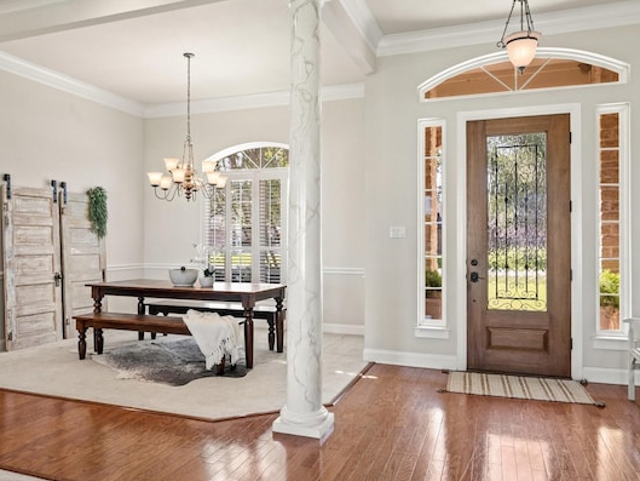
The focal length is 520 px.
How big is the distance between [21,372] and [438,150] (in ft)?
14.3

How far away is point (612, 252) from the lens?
4.58 m

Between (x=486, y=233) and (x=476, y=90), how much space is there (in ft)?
4.33

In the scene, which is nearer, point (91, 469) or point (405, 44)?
point (91, 469)

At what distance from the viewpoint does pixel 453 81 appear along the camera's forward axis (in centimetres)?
498

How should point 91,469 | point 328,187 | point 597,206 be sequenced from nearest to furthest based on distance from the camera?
point 91,469
point 597,206
point 328,187

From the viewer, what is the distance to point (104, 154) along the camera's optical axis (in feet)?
22.7

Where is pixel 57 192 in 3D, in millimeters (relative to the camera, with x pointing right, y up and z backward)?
(-3142, 579, -6123)

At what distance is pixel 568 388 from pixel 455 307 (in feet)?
3.66

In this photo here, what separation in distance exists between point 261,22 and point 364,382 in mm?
3306

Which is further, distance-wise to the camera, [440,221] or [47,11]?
[440,221]

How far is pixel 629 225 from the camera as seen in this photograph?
4.50 meters

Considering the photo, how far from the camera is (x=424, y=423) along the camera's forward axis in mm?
3481

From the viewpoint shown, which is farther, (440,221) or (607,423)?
(440,221)

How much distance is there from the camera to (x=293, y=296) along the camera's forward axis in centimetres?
331

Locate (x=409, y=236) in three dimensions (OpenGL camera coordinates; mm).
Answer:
(854, 34, -5049)

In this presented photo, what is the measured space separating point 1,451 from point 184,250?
4.74 metres

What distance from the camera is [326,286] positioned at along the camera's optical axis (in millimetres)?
6786

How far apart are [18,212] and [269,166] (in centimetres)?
320

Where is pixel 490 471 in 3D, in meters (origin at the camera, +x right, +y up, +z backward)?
(0.89, -1.21, -2.76)

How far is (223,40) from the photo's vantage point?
16.8ft

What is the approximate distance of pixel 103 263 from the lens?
683 cm

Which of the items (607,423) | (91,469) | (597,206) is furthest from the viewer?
(597,206)
